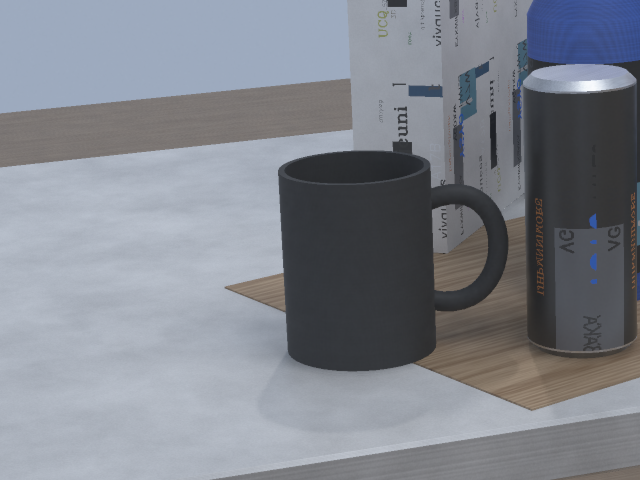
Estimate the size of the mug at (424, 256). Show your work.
True size ≈ 10.9 cm
Endpoints: (283, 264), (507, 252)
Apparent size = √((507 − 283)² + (264 − 252)²) = 224 px
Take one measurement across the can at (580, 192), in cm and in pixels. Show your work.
True size ≈ 13.9 cm
Endpoints: (580, 64), (580, 357)
Apparent size = 357 − 64 = 293 px
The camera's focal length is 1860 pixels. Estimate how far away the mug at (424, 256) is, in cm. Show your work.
Distance from the camera = focal length × true size ÷ apparent size = 1860 × 10.9 ÷ 224 = 90.5 cm
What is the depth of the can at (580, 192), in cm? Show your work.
Distance from the camera = focal length × true size ÷ apparent size = 1860 × 13.9 ÷ 293 = 88.2 cm
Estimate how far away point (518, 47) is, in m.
1.172
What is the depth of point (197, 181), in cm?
128.5
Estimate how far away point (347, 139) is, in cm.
139.5
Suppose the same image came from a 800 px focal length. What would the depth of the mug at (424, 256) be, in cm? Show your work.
Distance from the camera = focal length × true size ÷ apparent size = 800 × 10.9 ÷ 224 = 38.9 cm
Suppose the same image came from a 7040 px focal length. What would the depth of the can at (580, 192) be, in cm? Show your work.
Distance from the camera = focal length × true size ÷ apparent size = 7040 × 13.9 ÷ 293 = 334.0 cm
